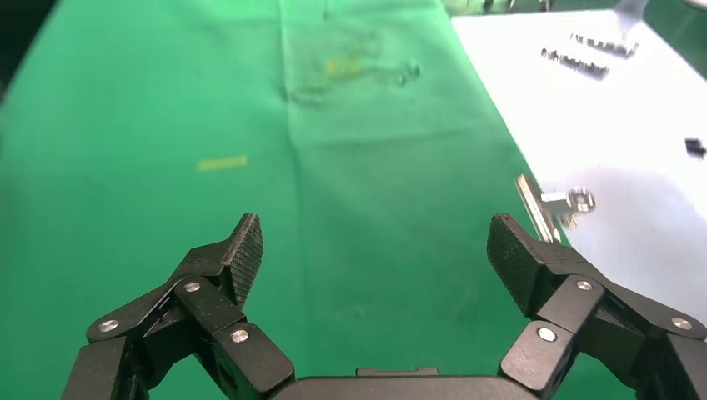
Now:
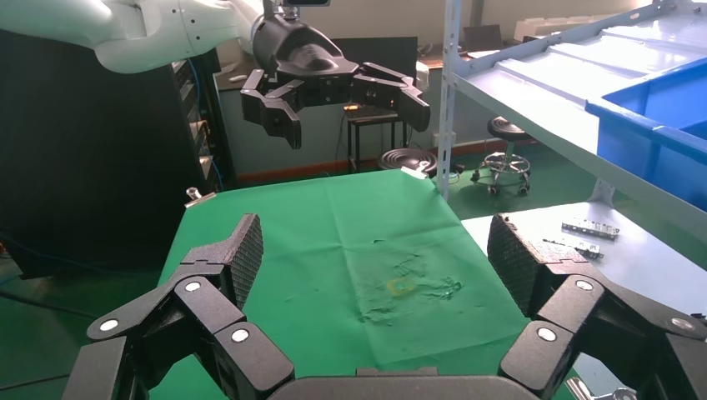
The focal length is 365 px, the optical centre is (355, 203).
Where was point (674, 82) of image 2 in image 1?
out of view
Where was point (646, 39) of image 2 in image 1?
out of view
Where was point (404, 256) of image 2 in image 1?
[358, 35]
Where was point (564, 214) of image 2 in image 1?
[577, 22]
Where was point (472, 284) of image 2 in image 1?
[434, 71]
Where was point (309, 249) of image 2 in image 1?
[238, 18]
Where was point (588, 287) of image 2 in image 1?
on the gripper
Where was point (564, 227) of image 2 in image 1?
[572, 38]
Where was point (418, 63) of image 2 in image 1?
out of view
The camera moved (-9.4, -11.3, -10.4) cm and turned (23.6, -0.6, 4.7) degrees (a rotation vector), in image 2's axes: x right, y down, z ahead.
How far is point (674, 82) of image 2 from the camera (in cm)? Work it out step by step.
Match in image 1: out of view, so can't triangulate
Depth by eye ≈ 38.6 cm
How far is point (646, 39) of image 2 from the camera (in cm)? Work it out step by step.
Match in image 1: out of view, so can't triangulate
Depth by eye ≈ 61.9 cm
